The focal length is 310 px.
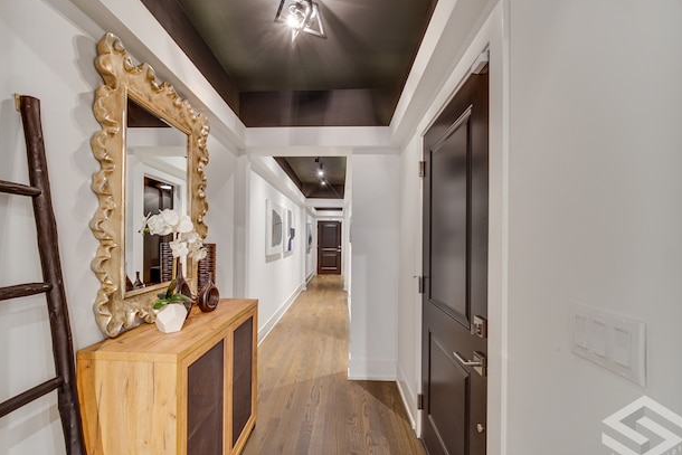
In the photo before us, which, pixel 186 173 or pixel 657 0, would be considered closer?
pixel 657 0

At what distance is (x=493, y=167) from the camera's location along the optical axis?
1097 millimetres

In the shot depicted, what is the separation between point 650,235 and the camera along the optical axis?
54cm

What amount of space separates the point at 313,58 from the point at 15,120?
1.86m

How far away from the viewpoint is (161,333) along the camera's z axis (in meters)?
1.39

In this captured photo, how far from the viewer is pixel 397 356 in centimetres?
291

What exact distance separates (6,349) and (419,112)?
2.28 metres

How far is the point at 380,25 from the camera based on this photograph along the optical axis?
1987 millimetres

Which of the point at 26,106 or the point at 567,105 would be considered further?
the point at 26,106

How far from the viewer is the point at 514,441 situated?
0.95 meters

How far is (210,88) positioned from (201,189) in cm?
71

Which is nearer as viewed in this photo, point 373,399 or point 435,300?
point 435,300

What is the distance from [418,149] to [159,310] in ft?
6.13

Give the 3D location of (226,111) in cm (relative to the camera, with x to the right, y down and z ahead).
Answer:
(-90, -91, 242)

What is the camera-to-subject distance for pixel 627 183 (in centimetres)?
58

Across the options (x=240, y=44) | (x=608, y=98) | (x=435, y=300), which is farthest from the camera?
(x=240, y=44)

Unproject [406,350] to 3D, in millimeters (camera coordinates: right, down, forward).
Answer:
(537, 1013, 2552)

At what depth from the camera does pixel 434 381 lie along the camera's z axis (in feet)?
5.95

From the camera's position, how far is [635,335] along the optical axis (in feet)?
1.83

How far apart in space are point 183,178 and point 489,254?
5.67ft

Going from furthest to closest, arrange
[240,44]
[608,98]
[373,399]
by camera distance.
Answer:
1. [373,399]
2. [240,44]
3. [608,98]

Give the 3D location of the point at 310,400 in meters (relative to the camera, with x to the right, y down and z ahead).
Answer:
(-0.25, 1.42, 2.52)

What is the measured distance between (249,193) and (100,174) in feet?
6.48
